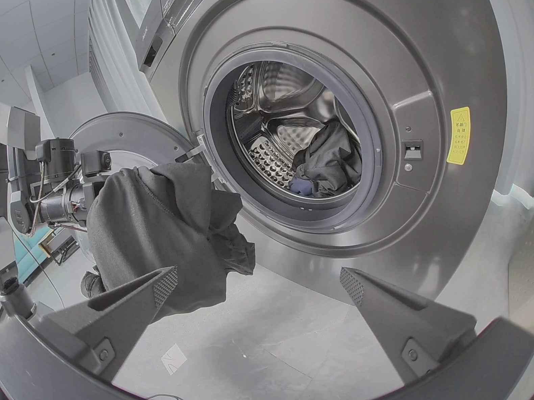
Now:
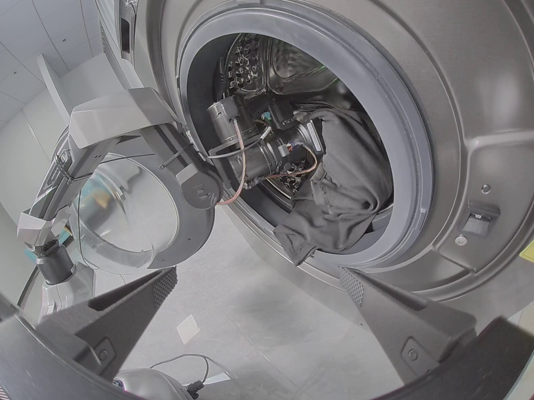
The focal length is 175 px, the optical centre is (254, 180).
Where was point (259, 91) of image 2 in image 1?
[250, 110]
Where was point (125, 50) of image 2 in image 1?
[147, 64]
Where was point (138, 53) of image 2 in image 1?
[162, 67]
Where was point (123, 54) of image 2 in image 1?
[143, 68]
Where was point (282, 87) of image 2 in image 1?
[270, 107]
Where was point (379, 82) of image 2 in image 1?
[344, 87]
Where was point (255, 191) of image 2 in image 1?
[255, 187]
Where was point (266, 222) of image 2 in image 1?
[267, 210]
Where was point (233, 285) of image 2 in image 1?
[229, 291]
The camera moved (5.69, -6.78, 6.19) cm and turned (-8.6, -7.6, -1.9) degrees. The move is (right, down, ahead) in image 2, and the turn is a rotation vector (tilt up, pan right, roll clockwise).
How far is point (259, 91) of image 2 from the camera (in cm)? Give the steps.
Match in image 1: (250, 110)
Lens distortion: too large to triangulate
Estimated depth ≈ 46.0 cm
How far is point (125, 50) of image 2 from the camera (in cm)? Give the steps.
Match in image 1: (147, 64)
Lens distortion: too large to triangulate
Estimated depth ≈ 24.6 cm
